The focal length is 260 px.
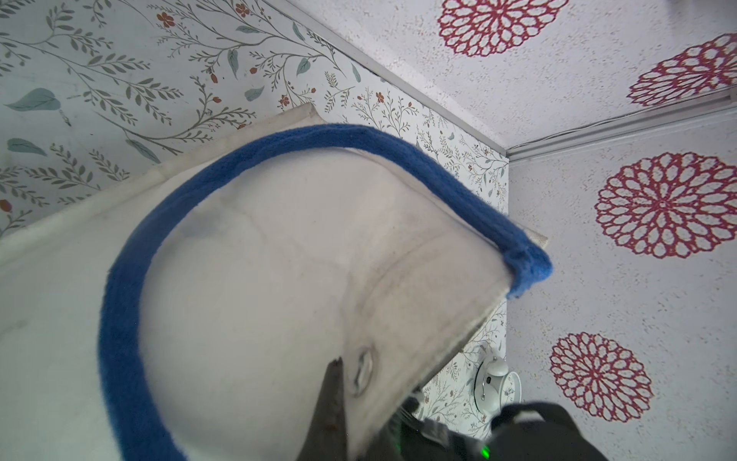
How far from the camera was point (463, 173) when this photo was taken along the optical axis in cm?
59.2

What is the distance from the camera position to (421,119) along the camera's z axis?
1.669 ft

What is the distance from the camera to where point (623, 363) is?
558mm

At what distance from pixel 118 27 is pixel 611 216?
92.5 cm

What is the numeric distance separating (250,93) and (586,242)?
79.7cm

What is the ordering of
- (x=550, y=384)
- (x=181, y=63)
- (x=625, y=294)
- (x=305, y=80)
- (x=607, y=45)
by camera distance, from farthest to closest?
1. (x=550, y=384)
2. (x=625, y=294)
3. (x=607, y=45)
4. (x=305, y=80)
5. (x=181, y=63)

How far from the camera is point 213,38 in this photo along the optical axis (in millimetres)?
302

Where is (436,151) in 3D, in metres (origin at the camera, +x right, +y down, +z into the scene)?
(0.178, -0.149, 0.534)

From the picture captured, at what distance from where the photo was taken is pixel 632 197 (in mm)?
576

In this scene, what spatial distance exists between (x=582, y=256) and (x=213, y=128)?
2.717 ft

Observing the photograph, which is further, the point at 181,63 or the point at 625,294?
the point at 625,294

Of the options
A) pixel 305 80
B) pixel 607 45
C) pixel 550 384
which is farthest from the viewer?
pixel 550 384

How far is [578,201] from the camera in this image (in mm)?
655

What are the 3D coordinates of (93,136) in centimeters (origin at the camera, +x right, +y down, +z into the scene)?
(-24.5, -8.2, 24.5)

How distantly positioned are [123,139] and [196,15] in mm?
157

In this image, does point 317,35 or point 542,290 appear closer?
point 317,35

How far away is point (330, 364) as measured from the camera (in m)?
0.087

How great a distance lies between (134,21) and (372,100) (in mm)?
307

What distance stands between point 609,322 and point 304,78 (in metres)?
0.797

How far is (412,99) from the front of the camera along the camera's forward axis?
1.636 feet

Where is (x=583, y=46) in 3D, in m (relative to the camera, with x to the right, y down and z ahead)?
(0.383, -0.280, 0.421)

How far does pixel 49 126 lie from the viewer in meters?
0.230

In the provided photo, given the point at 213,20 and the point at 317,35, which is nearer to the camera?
the point at 213,20
